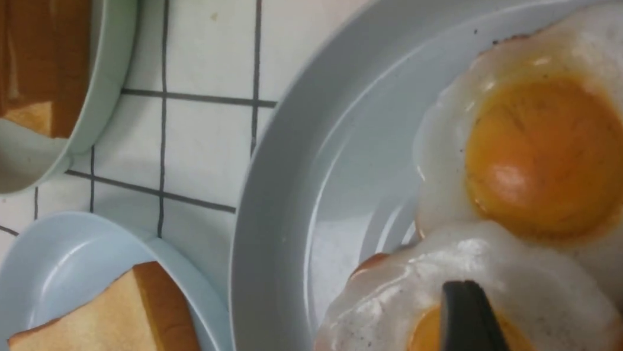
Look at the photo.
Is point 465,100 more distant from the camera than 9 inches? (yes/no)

No

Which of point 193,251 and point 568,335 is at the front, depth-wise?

Point 568,335

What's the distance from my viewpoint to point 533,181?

Roughly 5.0 inches

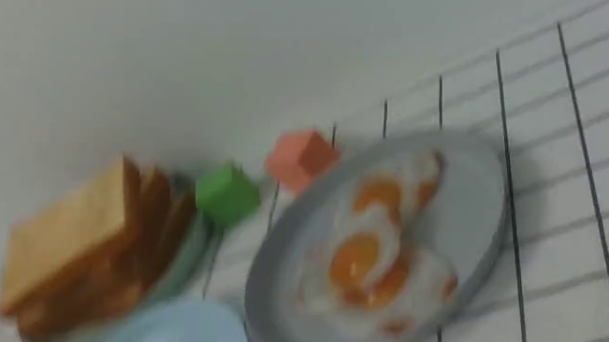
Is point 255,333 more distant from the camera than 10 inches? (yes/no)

Yes

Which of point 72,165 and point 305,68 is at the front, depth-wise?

Point 305,68

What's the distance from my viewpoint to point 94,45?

Roughly 26.8 inches

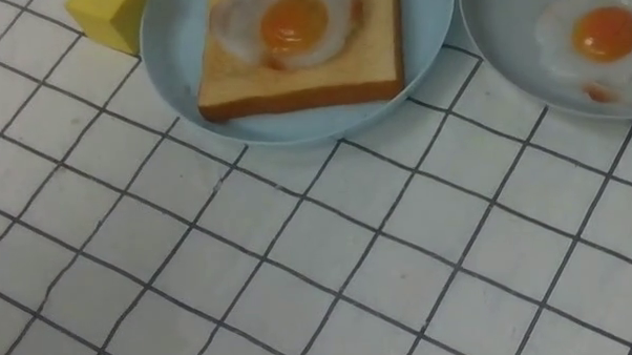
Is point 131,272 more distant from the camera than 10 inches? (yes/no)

Yes

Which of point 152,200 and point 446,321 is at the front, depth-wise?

Point 446,321

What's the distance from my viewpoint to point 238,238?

Roughly 20.5 inches

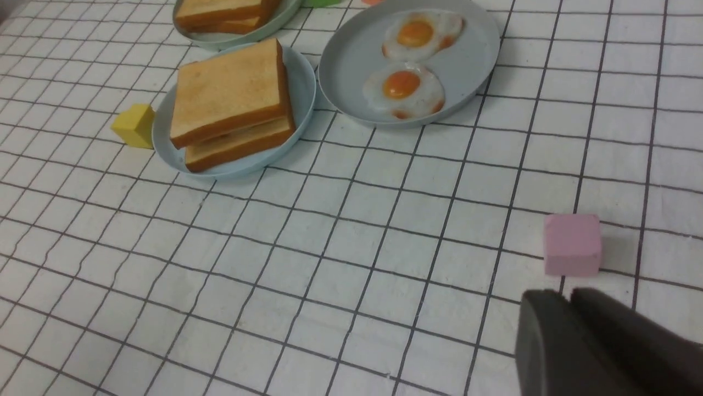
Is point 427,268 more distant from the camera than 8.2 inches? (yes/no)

Yes

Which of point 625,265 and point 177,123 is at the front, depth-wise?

Point 625,265

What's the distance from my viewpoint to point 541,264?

Roughly 14.8 inches

